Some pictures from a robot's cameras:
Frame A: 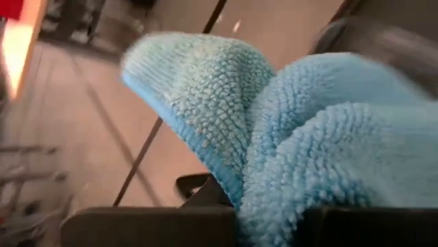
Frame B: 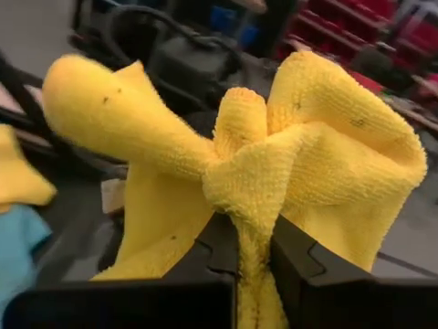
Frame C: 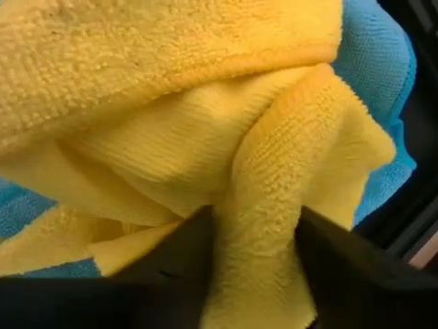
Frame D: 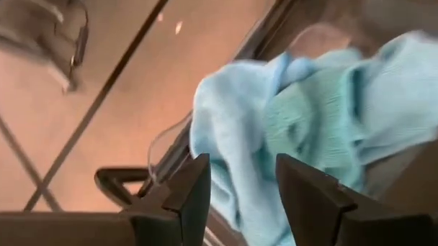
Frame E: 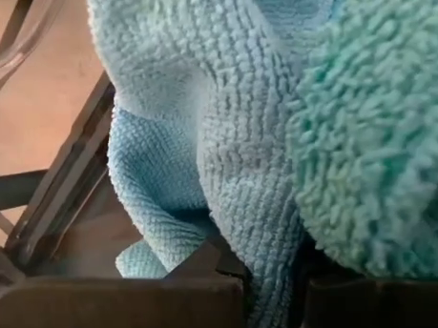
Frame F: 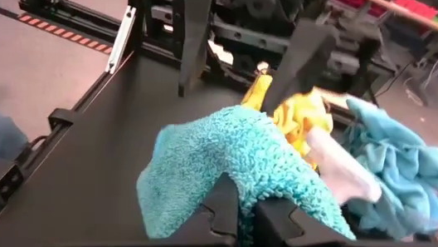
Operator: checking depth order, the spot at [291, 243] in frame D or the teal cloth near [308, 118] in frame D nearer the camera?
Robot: The teal cloth near [308, 118] in frame D.
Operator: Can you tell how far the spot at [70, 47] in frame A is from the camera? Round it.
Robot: 1.6 metres.
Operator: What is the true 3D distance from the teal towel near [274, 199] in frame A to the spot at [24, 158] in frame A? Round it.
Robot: 3.8 metres.
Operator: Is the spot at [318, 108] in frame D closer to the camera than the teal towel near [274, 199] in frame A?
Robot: Nope.
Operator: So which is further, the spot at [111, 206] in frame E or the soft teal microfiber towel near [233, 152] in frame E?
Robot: The spot at [111, 206] in frame E.
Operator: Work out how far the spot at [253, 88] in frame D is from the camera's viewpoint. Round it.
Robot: 0.2 metres.
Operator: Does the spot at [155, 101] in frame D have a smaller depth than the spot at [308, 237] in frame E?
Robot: Nope.
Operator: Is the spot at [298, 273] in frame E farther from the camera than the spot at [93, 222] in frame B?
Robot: Nope.
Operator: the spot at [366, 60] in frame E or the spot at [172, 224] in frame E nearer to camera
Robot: The spot at [366, 60] in frame E.
